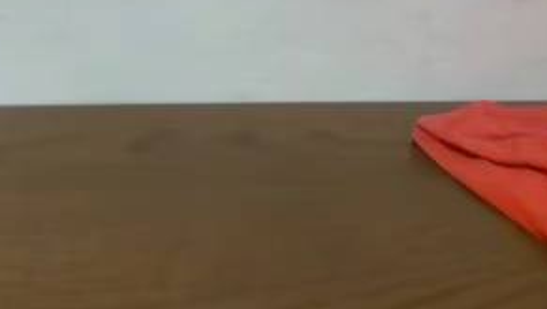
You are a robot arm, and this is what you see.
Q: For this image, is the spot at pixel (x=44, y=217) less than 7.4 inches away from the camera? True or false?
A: false
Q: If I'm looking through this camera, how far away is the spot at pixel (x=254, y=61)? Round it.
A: around 24 inches
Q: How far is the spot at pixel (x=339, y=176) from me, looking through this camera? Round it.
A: around 20 inches
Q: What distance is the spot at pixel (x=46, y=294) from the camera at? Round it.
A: around 14 inches
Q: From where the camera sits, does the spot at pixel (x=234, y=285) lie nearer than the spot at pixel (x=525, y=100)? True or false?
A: true
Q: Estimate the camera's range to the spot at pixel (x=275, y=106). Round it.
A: around 25 inches
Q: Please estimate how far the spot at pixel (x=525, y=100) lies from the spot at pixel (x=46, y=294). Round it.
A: around 21 inches
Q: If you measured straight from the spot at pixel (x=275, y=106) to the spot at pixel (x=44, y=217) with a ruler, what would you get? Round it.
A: around 11 inches
